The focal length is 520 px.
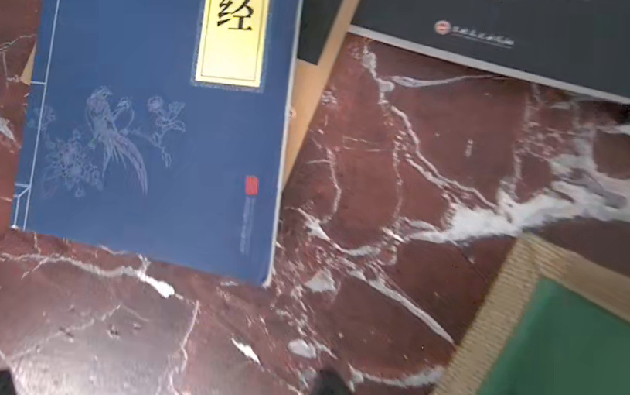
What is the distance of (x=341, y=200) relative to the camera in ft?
0.927

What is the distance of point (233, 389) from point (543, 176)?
179 mm

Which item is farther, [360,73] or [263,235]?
[360,73]

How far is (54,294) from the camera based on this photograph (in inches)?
10.39

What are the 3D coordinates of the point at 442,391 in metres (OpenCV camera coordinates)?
(0.054, 0.082, 0.294)

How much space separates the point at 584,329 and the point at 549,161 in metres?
0.073

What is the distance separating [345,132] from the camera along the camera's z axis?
0.281 meters

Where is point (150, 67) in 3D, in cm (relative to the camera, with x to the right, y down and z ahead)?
(-7.8, -5.7, 23.6)

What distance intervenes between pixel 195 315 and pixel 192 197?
68 mm

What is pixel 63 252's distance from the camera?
26.3 cm

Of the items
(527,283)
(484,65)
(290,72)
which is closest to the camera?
(290,72)

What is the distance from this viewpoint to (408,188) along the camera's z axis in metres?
0.286

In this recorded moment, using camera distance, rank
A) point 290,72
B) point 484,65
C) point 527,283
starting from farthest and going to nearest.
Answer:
point 527,283 > point 484,65 > point 290,72

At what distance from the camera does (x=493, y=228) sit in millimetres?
293

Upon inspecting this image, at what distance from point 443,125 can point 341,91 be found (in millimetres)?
51

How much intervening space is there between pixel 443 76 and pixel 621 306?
11.0 centimetres

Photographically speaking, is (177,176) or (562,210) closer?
(177,176)

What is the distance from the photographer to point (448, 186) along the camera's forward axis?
0.948 ft

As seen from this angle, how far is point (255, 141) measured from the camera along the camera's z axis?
23.4 centimetres

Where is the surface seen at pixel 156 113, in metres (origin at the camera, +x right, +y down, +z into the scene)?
(-0.074, -0.036, 0.237)

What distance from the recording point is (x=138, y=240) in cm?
24.0

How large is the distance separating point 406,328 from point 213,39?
6.33 inches
